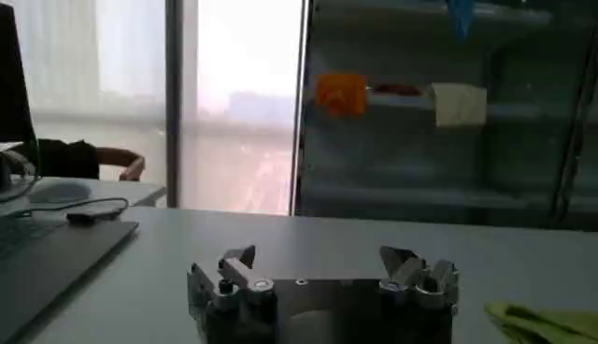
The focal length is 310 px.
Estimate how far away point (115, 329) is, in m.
0.276
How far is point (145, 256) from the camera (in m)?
0.417
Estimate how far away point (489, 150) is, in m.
1.505
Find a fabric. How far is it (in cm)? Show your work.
Position in the image: (460, 98)
Edge pixels: (435, 105), (486, 105)
Size in pixels = 486 − 435 = 51 px
Real size ≈ 19.5 cm
Depth = focal length × real size / size in pixels = 310 × 19.5 / 51 = 118.5 cm
